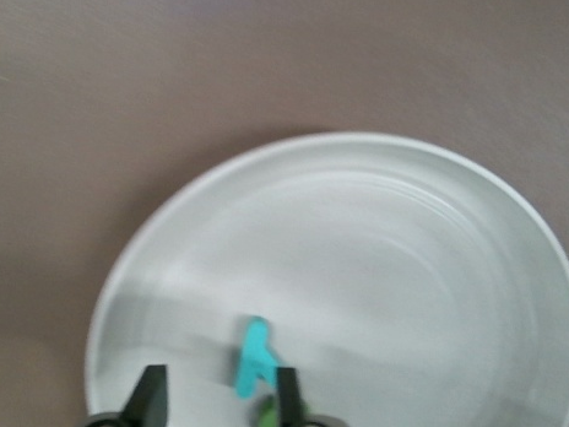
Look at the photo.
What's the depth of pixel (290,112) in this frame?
19 cm
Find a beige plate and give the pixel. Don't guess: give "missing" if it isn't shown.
(446,269)
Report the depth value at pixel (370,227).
19 cm
